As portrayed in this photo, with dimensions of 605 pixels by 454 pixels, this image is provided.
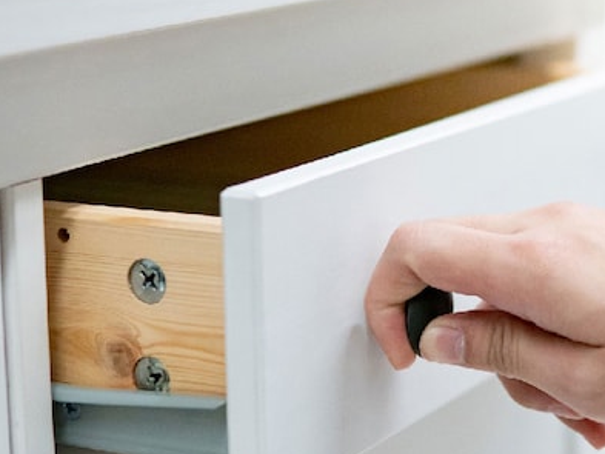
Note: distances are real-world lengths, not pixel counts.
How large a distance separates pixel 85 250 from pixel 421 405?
142 mm

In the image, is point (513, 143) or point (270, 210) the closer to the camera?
point (270, 210)

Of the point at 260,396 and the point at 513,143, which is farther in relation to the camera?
the point at 513,143

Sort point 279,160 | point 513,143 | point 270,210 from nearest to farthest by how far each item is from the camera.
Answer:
point 270,210
point 513,143
point 279,160

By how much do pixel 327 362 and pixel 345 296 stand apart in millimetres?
23

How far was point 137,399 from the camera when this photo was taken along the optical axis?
19.4 inches

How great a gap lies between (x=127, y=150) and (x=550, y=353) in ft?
0.52

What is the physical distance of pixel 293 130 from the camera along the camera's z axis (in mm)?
773

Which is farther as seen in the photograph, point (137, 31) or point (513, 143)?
point (513, 143)

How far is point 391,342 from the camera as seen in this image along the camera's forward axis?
0.51m

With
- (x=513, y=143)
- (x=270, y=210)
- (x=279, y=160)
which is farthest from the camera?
(x=279, y=160)

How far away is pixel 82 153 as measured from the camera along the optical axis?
1.61 ft

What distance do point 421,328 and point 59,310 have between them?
0.40 ft

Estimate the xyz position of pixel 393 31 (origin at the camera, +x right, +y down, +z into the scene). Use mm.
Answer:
(40, -86, 656)

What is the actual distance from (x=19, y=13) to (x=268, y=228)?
0.09 meters

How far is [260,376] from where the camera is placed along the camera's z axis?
453 mm

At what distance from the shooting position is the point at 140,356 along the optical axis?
19.7 inches

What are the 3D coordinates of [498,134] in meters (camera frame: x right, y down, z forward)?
(0.07, -0.04, 0.56)

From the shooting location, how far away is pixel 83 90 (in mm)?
481

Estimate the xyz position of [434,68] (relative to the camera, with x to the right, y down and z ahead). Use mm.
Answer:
(62, -75, 699)

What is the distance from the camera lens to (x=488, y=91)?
83 cm

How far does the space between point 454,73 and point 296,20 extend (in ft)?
0.93

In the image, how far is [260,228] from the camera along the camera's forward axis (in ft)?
1.45
